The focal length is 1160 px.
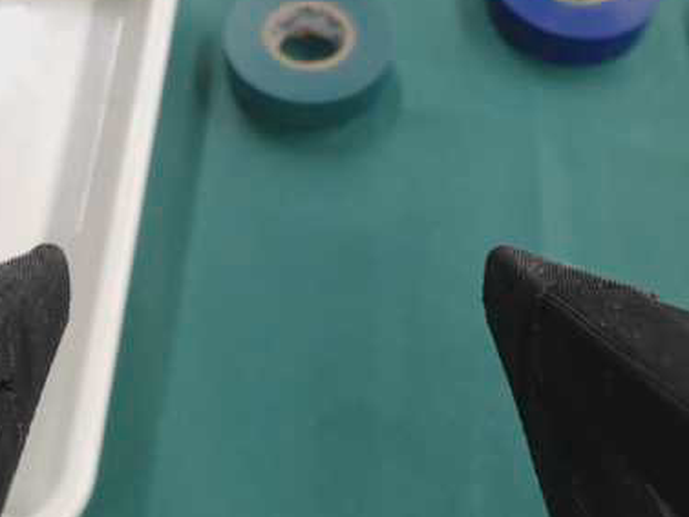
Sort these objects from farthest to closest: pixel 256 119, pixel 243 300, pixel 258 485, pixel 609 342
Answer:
pixel 256 119, pixel 243 300, pixel 258 485, pixel 609 342

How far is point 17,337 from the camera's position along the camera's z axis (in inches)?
5.49

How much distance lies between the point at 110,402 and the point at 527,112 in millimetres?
213

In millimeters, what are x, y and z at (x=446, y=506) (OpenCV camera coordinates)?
(35, 85, 405)

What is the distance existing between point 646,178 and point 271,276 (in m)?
0.160

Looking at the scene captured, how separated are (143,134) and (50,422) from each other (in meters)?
0.110

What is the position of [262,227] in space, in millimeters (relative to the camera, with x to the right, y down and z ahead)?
(-32, -12, 455)

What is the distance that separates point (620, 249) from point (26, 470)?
0.788 ft

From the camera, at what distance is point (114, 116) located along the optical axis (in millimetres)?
469

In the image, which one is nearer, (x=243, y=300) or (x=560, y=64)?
(x=243, y=300)

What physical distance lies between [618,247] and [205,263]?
0.162 metres

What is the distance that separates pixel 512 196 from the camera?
472 millimetres

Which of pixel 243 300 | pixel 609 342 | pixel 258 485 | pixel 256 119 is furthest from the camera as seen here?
pixel 256 119

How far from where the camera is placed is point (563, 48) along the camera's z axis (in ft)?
1.634

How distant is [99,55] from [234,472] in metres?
0.195

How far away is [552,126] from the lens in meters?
0.491

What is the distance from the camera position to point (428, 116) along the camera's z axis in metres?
0.489

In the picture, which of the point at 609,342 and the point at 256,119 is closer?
the point at 609,342

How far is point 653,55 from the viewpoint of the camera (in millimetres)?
516

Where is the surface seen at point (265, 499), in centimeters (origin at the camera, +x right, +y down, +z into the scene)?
(-2.7, 8.3, 40.0)

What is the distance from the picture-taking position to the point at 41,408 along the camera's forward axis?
41.0cm

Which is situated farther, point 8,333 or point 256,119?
point 256,119

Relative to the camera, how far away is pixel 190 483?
40.0 centimetres
